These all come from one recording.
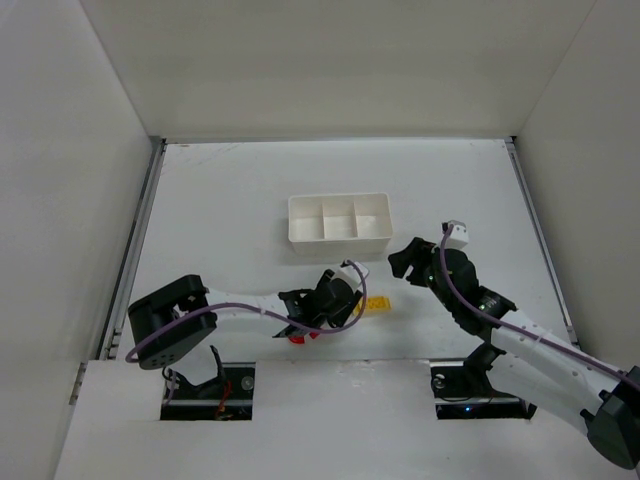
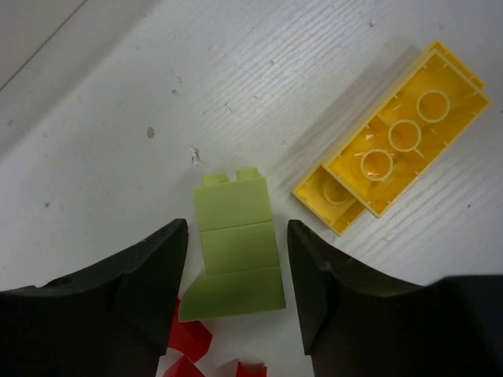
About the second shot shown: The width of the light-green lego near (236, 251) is 1.8 cm.
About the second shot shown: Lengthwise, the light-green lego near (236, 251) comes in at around 3.0 cm.
